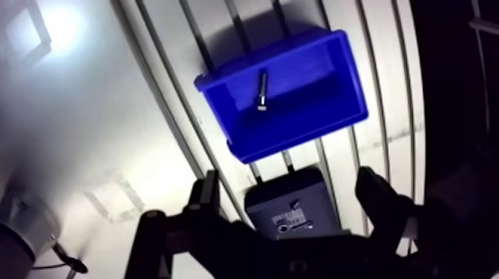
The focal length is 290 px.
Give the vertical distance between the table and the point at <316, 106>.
25 mm
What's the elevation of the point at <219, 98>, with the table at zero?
20 mm
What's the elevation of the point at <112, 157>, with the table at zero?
0 mm
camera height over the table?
337 mm
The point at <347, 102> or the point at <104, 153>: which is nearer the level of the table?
the point at <104, 153>
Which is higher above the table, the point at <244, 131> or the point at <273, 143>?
the point at <273, 143>
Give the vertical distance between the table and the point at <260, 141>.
47 mm
